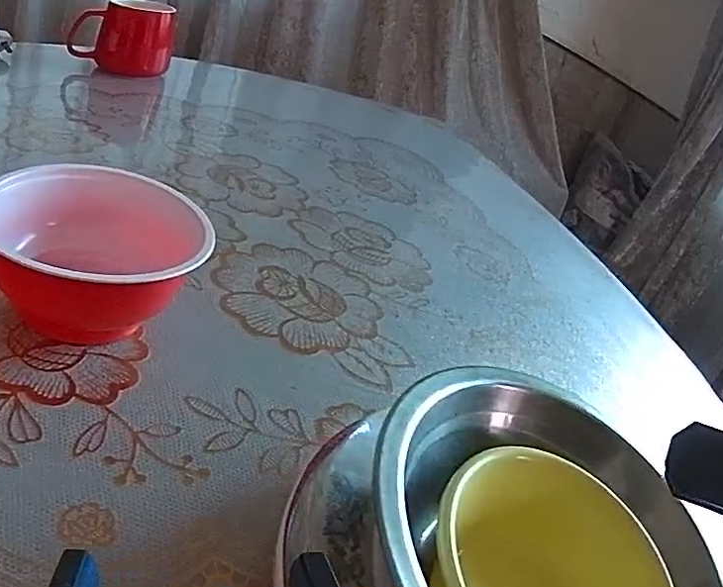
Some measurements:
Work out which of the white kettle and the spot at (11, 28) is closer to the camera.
not in frame
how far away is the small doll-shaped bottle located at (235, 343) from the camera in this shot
not in view
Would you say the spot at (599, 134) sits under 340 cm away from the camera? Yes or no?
yes
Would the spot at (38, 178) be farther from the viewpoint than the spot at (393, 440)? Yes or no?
yes
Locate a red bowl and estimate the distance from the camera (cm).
(94, 255), 30.2 cm
